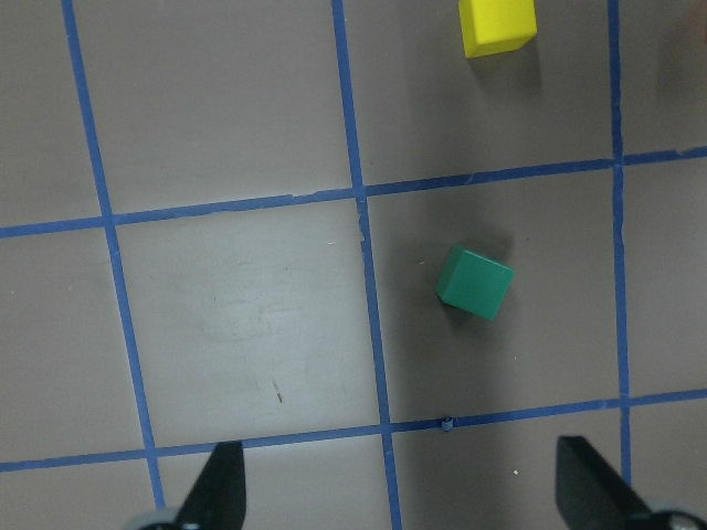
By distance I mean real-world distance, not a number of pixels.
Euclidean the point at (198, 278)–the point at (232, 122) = 150 millimeters
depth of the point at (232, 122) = 465 millimeters
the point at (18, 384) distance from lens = 509 millimeters
